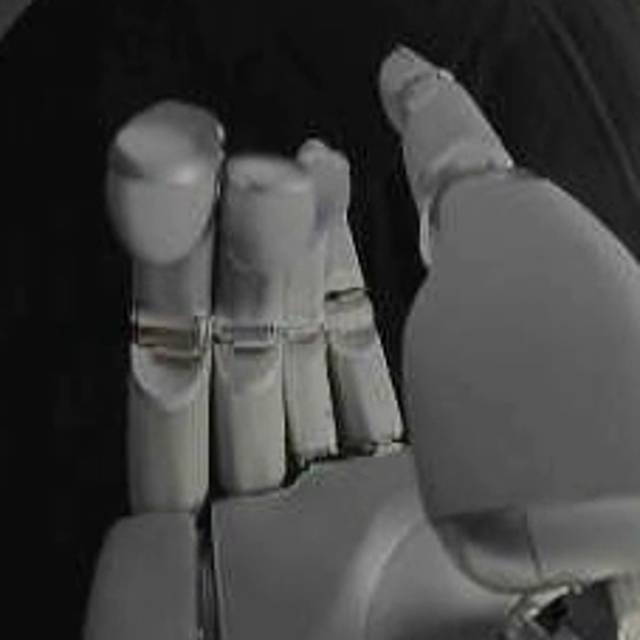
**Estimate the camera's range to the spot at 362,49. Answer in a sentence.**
The camera is 23.6 inches from the spot at 362,49.

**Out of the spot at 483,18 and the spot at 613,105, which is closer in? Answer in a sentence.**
The spot at 483,18 is closest.

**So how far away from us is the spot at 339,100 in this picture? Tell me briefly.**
23.4 inches.

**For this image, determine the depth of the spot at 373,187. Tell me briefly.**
25.0 inches or so.

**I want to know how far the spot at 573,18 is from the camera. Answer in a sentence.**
That's 30.7 inches.

